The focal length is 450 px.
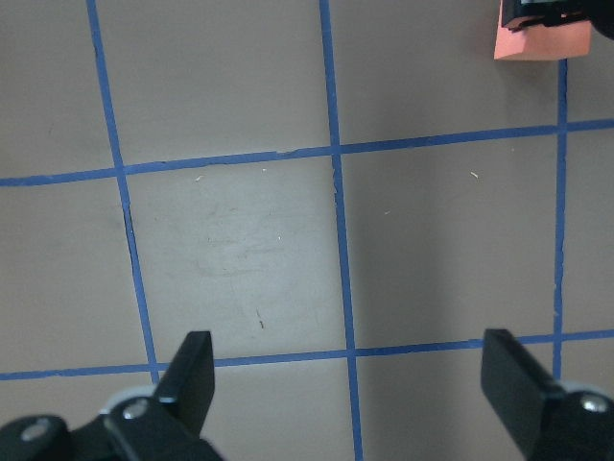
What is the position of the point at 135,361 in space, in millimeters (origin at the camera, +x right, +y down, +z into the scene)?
(-216, 160, 541)

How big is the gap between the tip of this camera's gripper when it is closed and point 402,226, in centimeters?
35.2

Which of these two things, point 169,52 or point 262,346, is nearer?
point 169,52

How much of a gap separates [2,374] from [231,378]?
11.19 inches

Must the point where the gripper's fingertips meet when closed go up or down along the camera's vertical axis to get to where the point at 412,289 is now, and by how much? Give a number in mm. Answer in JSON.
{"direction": "down", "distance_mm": 30}

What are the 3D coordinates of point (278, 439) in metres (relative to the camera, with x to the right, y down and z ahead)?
(-0.045, 0.262, 0.558)

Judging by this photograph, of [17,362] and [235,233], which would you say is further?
[17,362]

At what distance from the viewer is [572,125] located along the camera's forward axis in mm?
471

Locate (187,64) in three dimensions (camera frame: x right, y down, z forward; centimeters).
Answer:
(-13.3, -17.1, 46.8)

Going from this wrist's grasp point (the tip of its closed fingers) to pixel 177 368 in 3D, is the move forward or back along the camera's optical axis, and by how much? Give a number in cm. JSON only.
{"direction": "back", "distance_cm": 4.0}

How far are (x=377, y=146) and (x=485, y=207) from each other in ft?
0.45

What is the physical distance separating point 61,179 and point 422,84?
40.5cm

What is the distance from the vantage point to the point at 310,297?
51.9cm

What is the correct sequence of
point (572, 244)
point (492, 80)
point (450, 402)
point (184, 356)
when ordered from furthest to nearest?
point (450, 402)
point (572, 244)
point (492, 80)
point (184, 356)

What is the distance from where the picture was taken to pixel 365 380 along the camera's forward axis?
53.8 centimetres

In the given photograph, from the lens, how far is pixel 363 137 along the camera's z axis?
47.9 cm

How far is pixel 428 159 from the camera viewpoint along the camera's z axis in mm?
482

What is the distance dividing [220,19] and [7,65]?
234mm

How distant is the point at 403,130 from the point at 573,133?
0.18 meters

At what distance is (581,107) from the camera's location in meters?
0.47

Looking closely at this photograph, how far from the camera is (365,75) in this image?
46.6 cm

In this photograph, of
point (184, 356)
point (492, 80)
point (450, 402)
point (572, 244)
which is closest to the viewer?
point (184, 356)

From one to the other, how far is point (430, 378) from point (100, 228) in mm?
422

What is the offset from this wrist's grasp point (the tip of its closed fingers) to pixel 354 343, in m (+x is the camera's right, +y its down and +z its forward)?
(0.035, 0.096, 0.370)

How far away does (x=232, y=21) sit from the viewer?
0.46 metres

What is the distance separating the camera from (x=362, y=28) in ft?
1.50

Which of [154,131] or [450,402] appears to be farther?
[450,402]
